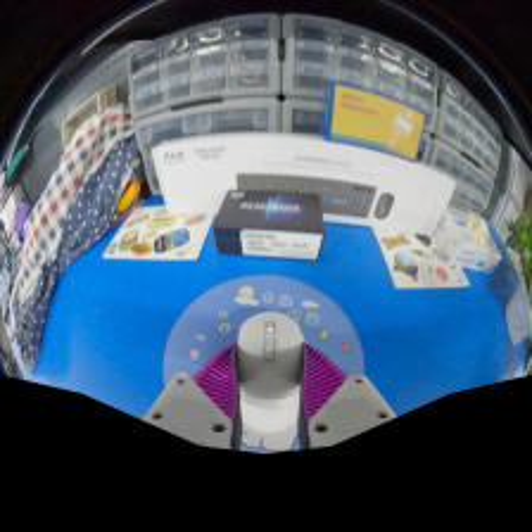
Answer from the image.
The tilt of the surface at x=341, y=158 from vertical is 1 deg.
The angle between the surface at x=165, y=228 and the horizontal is 0 deg.
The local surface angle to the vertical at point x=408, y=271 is 89 deg.
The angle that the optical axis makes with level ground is 50 deg.
